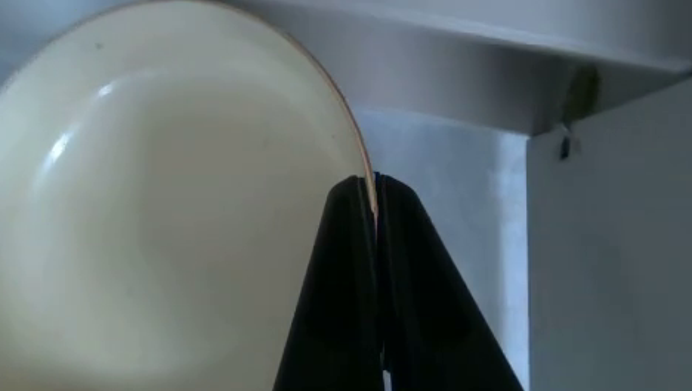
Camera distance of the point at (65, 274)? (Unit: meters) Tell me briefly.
The depth of the point at (65, 274) is 0.15 m.
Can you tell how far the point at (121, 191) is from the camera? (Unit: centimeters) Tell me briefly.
The point at (121, 191) appears at a camera distance of 16 cm.
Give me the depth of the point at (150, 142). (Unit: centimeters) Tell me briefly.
Relative to the camera, the point at (150, 142) sits at a depth of 16 cm.
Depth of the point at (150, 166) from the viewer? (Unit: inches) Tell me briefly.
The camera sees the point at (150, 166) at a depth of 6 in.
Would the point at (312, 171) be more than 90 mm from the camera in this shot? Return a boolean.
True
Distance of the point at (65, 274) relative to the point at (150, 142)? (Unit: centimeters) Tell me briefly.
The Euclidean distance from the point at (150, 142) to the point at (65, 274) measures 5 cm.
